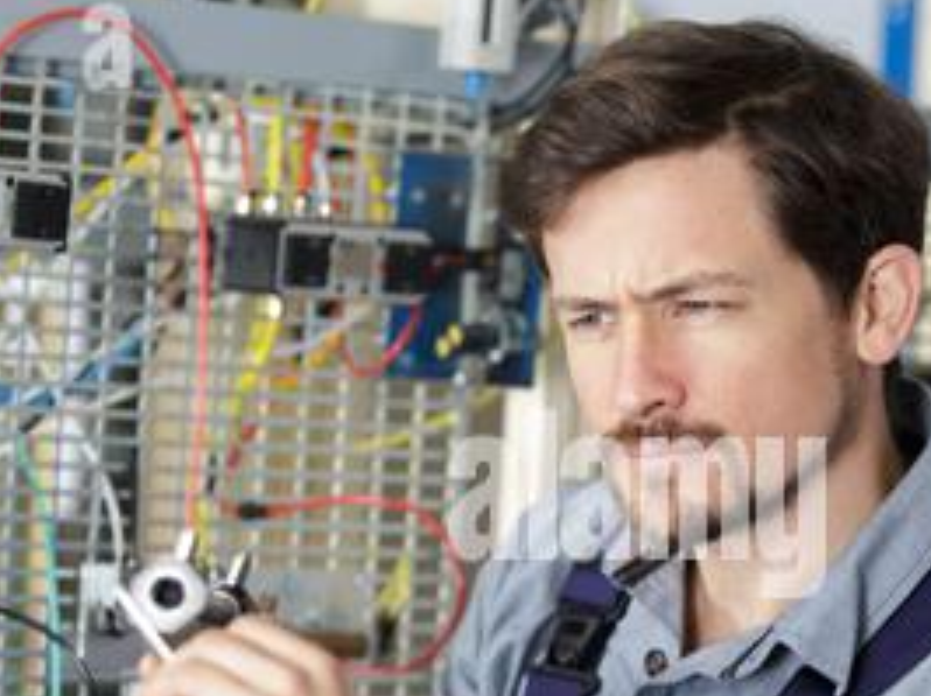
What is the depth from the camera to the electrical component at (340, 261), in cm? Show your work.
Edge pixels: (220, 253), (436, 261)
Real size parallel to the image plane: about 20.3 cm
Size in pixels = sqrt((436 - 220)^2 + (261 - 253)^2) = 216 px
Focal length: about 2050 px
Depth = focal length * real size / size in pixels = 2050 * 20.3 / 216 = 192.7 cm
